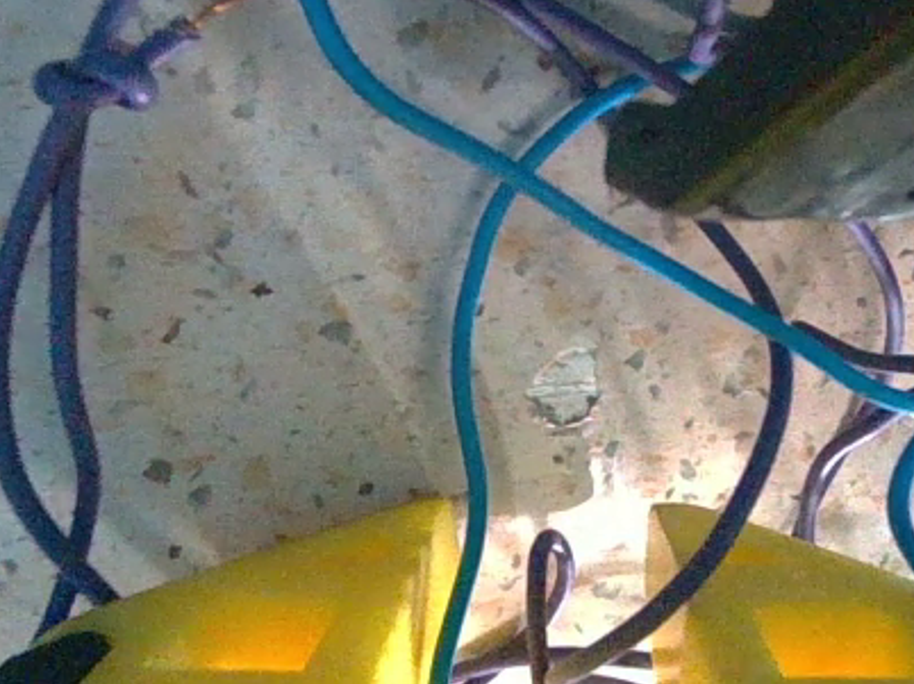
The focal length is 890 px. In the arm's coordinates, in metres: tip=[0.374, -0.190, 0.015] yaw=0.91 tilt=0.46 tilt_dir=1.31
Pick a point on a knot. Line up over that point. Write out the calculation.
Knot: at (98, 87)
Going straight down, the gripper lands at: (532, 528)
Offset right in the image ≈ -0.036 m
Offset up in the image ≈ 0.051 m
Image right, in the arm's axes = (cos(yaw), sin(yaw)) = (cos(0.91), sin(0.91)) = (0.614, 0.790)
Image up, in the arm's axes = (-sin(yaw), cos(yaw)) = (-0.790, 0.614)
Move = offset right × image right + offset up × image up = -0.036 × (0.614, 0.790) + 0.051 × (-0.790, 0.614) = (-0.062, 0.003) m
Goal = tip + move = (0.374, -0.190) + (-0.062, 0.003) = (0.312, -0.187) m
Length of the move = √((-0.062)² + 0.003²) = 0.062 m
Lined up before the move (within 0.02 m)? 0.062 ≥ 0.02, so no
